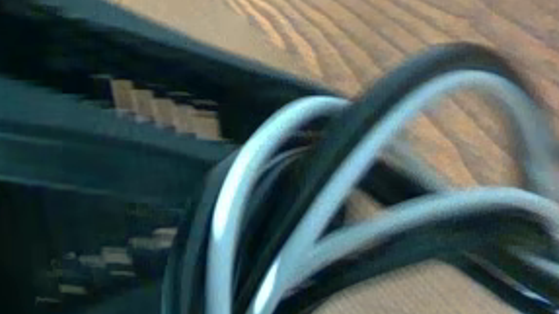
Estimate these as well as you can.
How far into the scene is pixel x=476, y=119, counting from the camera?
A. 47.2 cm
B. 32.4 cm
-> B
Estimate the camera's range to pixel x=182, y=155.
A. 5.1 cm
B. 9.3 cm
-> B
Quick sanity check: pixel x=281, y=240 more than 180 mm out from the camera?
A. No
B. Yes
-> A
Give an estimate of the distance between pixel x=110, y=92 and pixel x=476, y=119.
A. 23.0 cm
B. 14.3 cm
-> A
